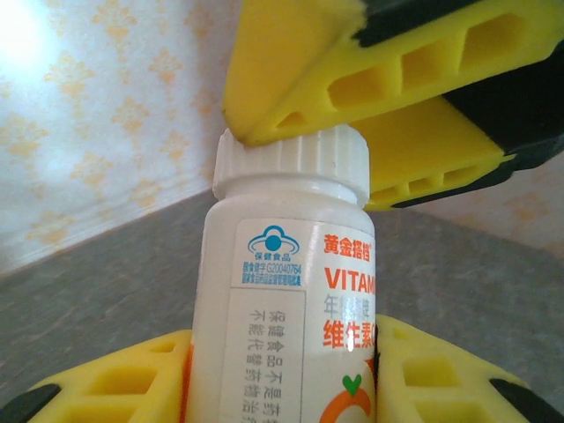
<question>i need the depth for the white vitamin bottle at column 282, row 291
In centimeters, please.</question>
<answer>The white vitamin bottle at column 282, row 291 sits about 6.2 cm away.</answer>
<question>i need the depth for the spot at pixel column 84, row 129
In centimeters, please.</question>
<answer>The spot at pixel column 84, row 129 sits about 45.8 cm away.</answer>
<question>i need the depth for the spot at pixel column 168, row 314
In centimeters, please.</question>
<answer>The spot at pixel column 168, row 314 sits about 37.8 cm away.</answer>
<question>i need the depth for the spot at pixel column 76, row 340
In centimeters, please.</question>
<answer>The spot at pixel column 76, row 340 sits about 34.4 cm away.</answer>
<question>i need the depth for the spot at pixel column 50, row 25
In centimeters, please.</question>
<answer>The spot at pixel column 50, row 25 sits about 39.4 cm away.</answer>
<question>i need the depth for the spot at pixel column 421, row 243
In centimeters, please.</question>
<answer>The spot at pixel column 421, row 243 sits about 51.8 cm away.</answer>
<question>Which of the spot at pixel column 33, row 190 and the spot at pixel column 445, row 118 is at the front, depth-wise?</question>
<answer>Going with the spot at pixel column 445, row 118.</answer>
